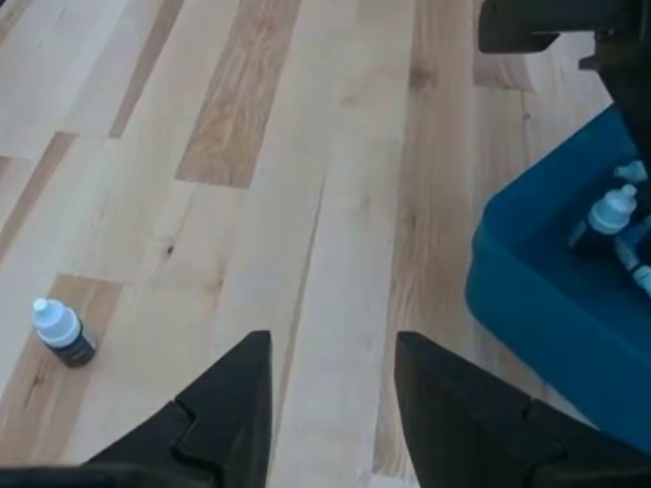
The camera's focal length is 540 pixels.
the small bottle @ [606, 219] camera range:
265 mm
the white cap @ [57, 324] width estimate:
20 mm
